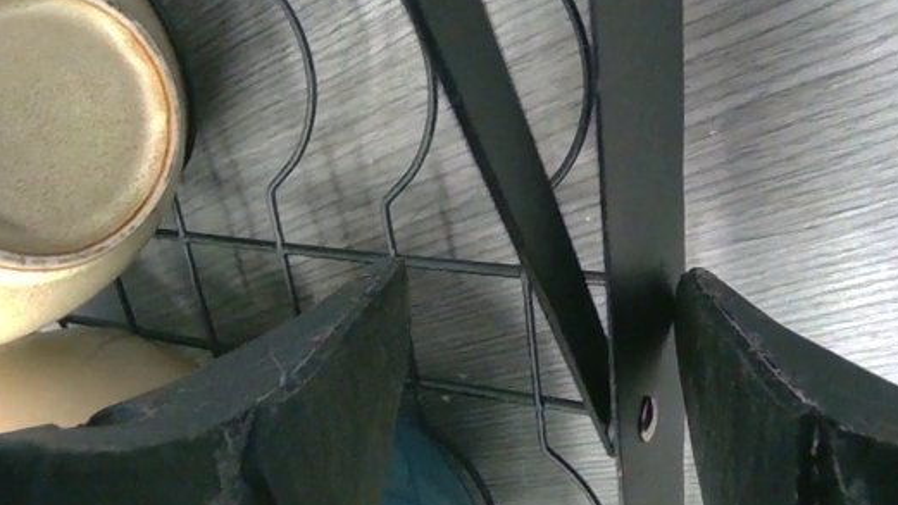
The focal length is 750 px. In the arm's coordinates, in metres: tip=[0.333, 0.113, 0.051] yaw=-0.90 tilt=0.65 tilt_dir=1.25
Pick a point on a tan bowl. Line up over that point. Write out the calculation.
Tan bowl: at (7, 90)
Going straight down, the gripper lands at: (607, 214)
Offset right in the image ≈ -0.094 m
Offset up in the image ≈ 0.039 m
Image right, in the arm's axes = (cos(yaw), sin(yaw)) = (cos(-0.90), sin(-0.90)) = (0.622, -0.783)
Image up, in the arm's axes = (-sin(yaw), cos(yaw)) = (0.783, 0.622)
Move = offset right * image right + offset up * image up = -0.094 * (0.622, -0.783) + 0.039 * (0.783, 0.622) = (-0.028, 0.098) m
New position = tip + move = (0.333, 0.113) + (-0.028, 0.098) = (0.305, 0.211) m
Length of the move = sqrt((-0.028)^2 + 0.098^2) = 0.102 m
Lined up already (within 0.02 m)? 0.102 >= 0.02, so no
